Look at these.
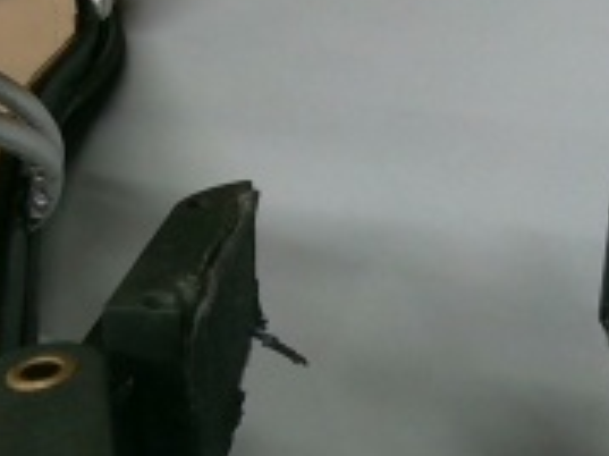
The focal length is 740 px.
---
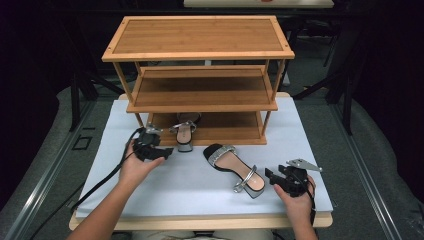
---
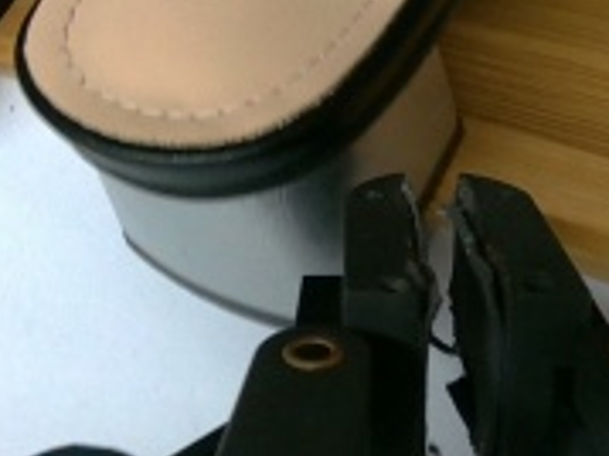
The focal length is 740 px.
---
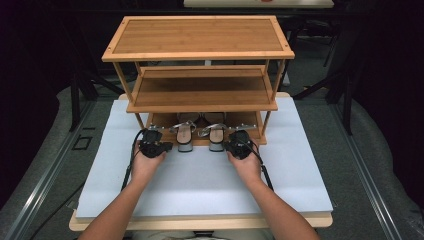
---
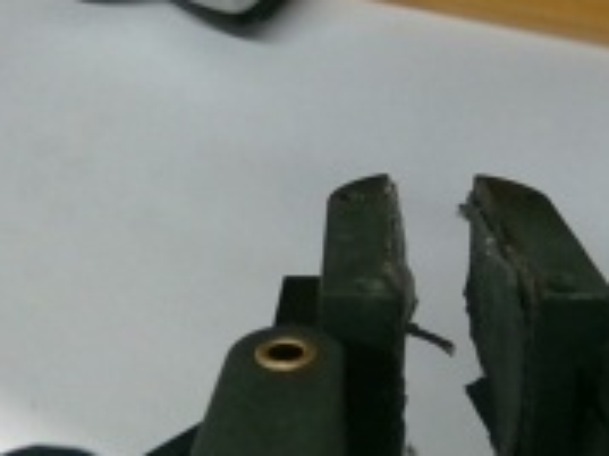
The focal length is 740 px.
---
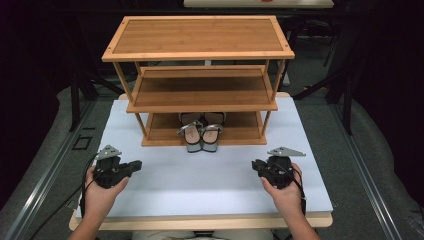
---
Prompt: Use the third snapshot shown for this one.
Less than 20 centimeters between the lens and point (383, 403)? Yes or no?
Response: Yes.

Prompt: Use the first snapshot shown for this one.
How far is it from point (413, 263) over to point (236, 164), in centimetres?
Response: 5.0 centimeters.

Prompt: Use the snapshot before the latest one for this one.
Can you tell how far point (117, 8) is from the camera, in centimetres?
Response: 29.4 centimeters.

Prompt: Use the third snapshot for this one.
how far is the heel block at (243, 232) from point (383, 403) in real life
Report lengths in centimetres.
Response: 3.1 centimeters.

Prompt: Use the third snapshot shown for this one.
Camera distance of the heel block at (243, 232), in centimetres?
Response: 9.8 centimeters.

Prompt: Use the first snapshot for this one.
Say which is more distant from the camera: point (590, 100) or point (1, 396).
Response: Point (590, 100).

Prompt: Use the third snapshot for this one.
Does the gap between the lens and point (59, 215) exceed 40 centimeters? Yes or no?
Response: No.

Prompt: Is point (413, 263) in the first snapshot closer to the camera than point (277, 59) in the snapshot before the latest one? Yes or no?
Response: Yes.

